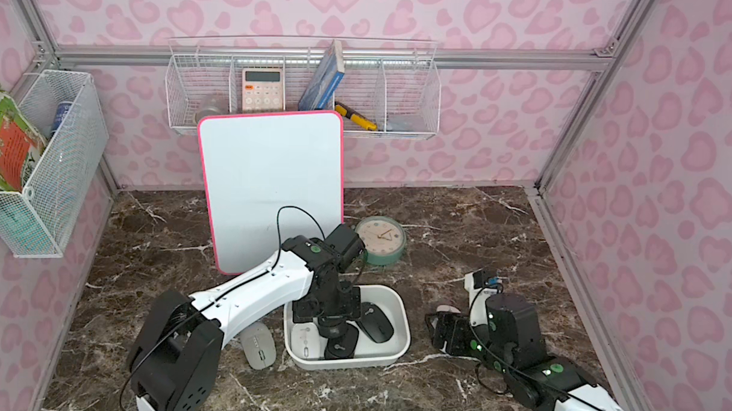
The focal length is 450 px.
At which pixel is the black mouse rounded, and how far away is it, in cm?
(373, 322), 94.8 cm
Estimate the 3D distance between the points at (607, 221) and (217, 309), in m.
0.951
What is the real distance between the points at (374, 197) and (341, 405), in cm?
55.6
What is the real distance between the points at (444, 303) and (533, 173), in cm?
51.8
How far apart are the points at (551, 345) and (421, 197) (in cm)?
46.8
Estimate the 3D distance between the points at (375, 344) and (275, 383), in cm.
21.6
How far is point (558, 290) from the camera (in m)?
1.024
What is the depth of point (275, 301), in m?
0.597
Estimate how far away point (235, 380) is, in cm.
89.7
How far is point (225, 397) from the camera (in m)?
0.876
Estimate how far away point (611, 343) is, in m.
0.986
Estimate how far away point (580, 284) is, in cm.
106.6
